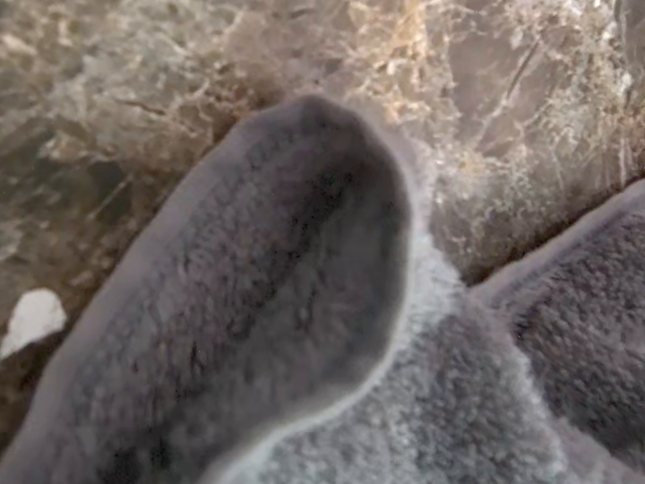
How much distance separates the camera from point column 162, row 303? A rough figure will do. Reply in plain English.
The camera is 93 mm from point column 162, row 303.
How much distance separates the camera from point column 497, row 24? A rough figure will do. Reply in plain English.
The camera is 150 mm from point column 497, row 24.
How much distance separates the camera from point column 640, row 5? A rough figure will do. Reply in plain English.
The camera is 206 mm from point column 640, row 5.
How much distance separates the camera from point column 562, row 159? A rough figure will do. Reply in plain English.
The camera is 200 mm from point column 562, row 159.
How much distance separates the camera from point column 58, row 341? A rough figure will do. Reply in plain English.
The camera is 89 mm from point column 58, row 341.
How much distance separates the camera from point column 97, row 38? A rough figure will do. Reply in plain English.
The camera is 76 mm from point column 97, row 38.
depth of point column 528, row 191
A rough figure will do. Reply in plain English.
190 mm, roughly.
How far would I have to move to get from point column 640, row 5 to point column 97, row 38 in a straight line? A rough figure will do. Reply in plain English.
approx 185 mm
